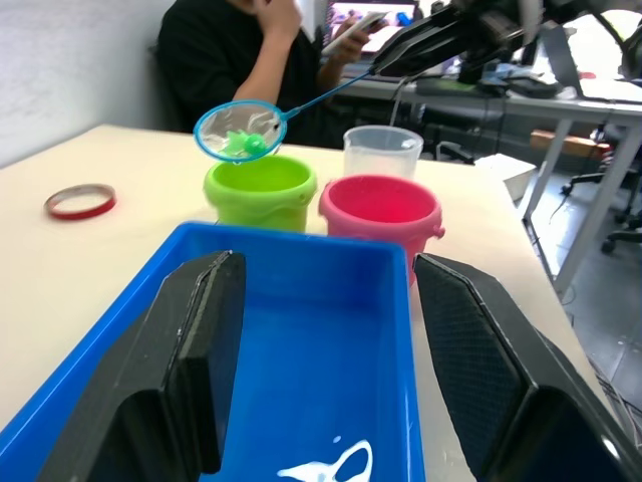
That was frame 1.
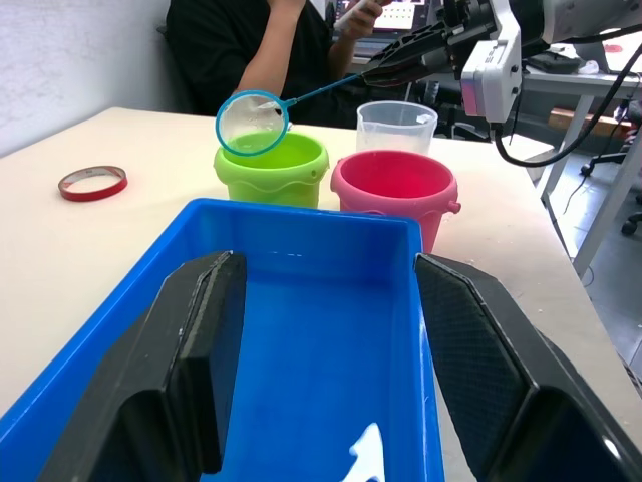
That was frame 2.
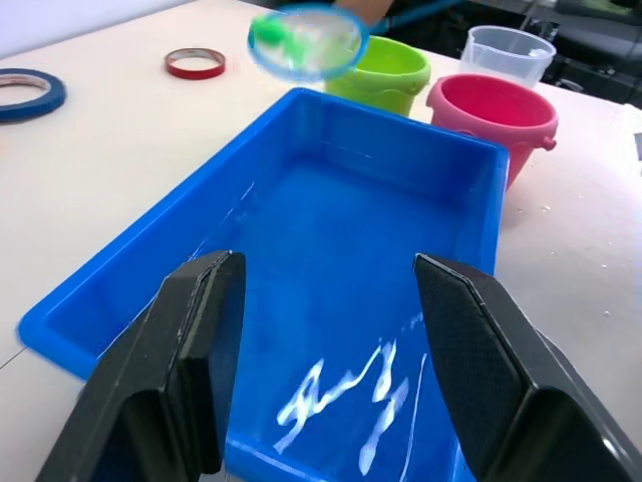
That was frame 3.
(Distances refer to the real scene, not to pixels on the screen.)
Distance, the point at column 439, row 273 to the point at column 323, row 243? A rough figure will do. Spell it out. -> twenty centimetres
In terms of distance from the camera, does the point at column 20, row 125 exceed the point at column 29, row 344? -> yes
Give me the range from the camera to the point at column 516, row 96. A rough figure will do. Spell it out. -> thirty-six centimetres
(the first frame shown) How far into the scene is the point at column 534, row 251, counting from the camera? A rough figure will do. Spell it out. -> forty-two centimetres
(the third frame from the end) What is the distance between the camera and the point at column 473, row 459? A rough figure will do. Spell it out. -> seven centimetres
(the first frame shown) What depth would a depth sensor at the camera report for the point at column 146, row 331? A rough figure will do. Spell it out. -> six centimetres
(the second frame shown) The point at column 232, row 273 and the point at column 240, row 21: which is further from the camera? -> the point at column 240, row 21
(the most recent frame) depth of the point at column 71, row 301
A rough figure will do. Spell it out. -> sixteen centimetres
